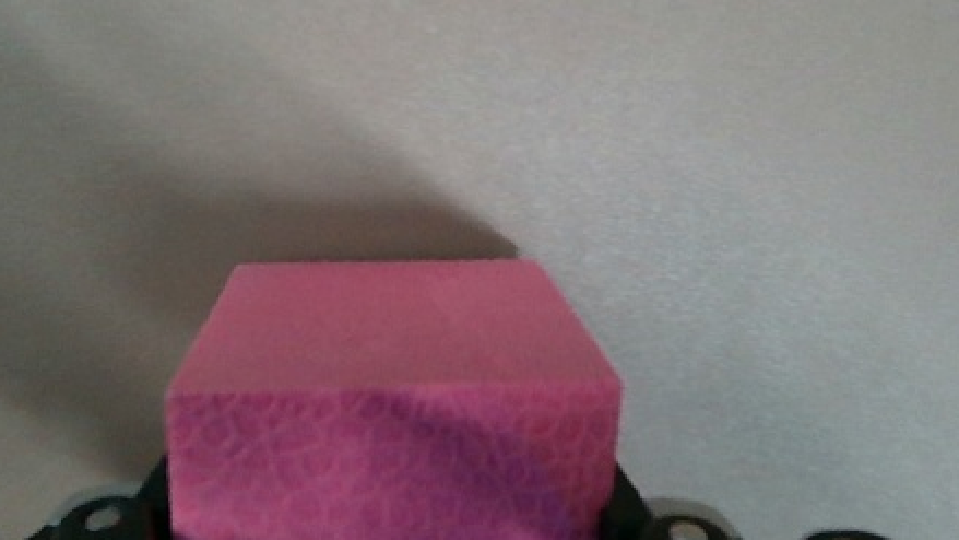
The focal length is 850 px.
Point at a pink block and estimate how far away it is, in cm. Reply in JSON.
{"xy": [392, 433], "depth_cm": 10.7}
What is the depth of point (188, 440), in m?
0.104
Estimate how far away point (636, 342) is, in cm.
18.2
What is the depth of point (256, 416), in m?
0.105
